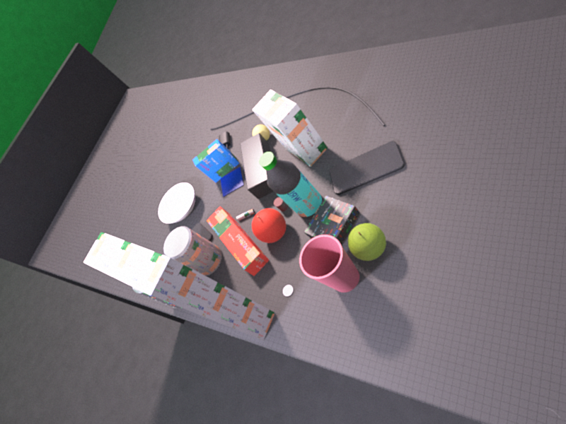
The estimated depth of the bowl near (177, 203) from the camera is 105.5 centimeters.
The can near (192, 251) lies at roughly 81.6 centimeters from the camera.
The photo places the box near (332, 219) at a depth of 75.7 centimeters.
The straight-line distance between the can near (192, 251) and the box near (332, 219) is 29.0 centimeters.
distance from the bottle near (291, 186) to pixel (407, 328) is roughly 30.7 centimeters
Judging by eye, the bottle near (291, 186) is 72.5 centimeters from the camera.
